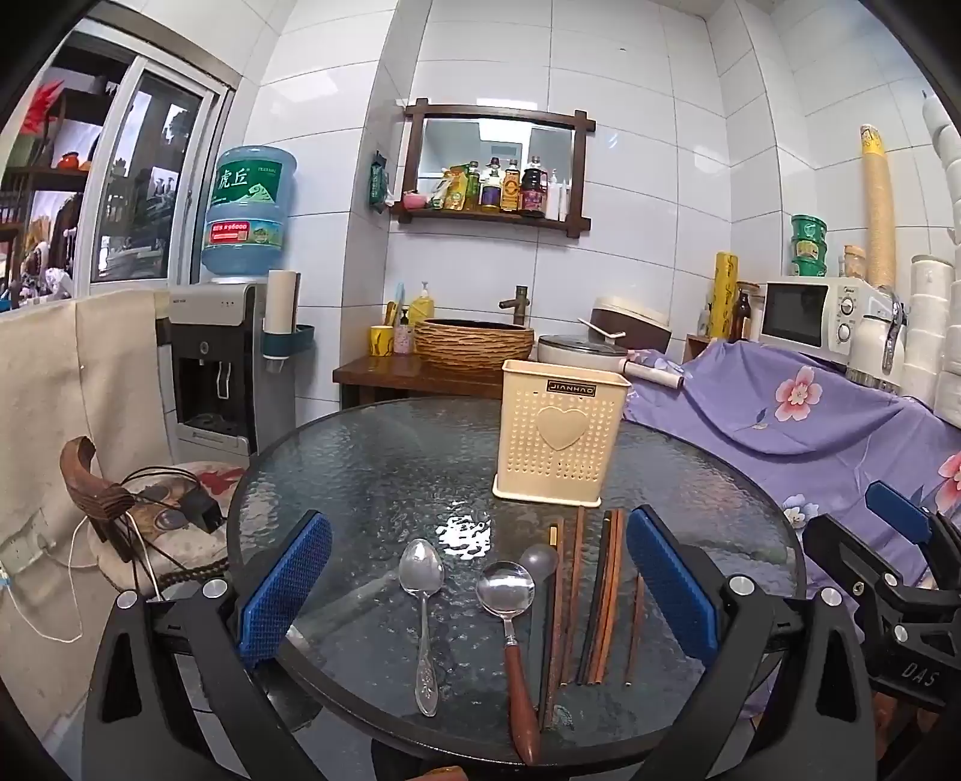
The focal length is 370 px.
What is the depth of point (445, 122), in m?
1.207
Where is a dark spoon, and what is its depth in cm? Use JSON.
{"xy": [542, 563], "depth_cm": 30.1}
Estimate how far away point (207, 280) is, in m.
0.863
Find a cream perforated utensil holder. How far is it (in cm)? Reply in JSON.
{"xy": [559, 435], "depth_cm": 40.2}
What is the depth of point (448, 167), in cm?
127.2
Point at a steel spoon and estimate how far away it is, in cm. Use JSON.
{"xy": [423, 607], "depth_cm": 25.1}
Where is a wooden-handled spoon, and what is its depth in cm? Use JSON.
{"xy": [506, 607], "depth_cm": 25.1}
